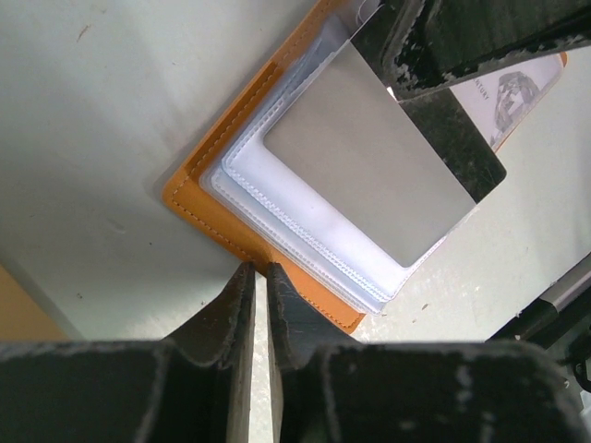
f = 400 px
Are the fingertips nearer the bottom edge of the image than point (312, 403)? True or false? False.
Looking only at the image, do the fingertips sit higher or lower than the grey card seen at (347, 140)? Lower.
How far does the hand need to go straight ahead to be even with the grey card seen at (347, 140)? 2.4 centimetres.
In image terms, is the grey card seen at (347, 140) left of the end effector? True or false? False.
